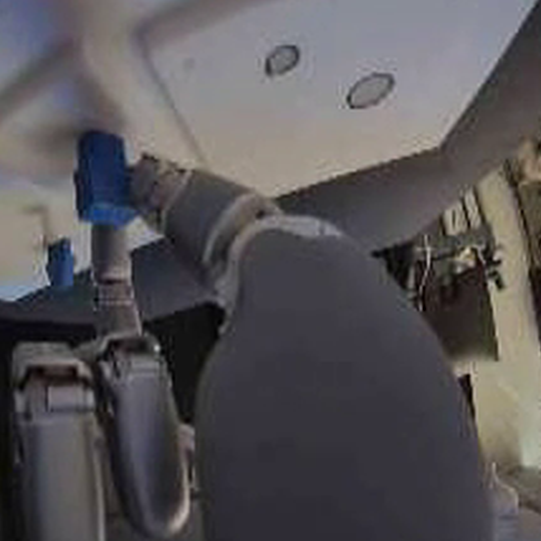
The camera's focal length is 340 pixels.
1. What's the depth of the point at (135, 147) in this frame?
a) 4.1 cm
b) 7.4 cm
c) 23.8 cm
d) 13.3 cm
d) 13.3 cm
2. The point at (193, 109) is less than 6 cm from camera, true?
a) No
b) Yes
a) No
3. Camera distance of the point at (266, 87)?
a) 12.3 cm
b) 18.2 cm
a) 12.3 cm
